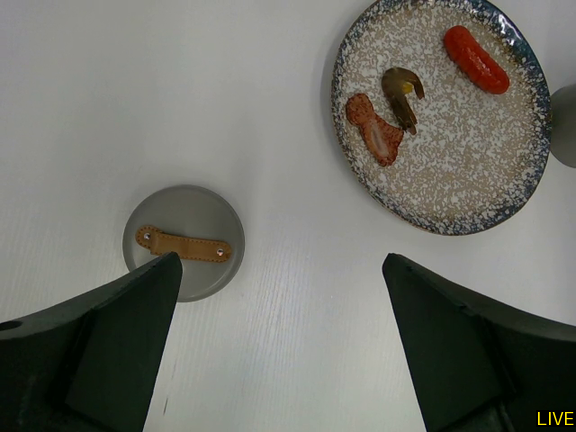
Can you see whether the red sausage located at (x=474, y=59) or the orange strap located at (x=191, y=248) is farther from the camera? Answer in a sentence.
The red sausage is deeper.
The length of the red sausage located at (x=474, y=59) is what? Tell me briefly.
Roughly 93 millimetres.
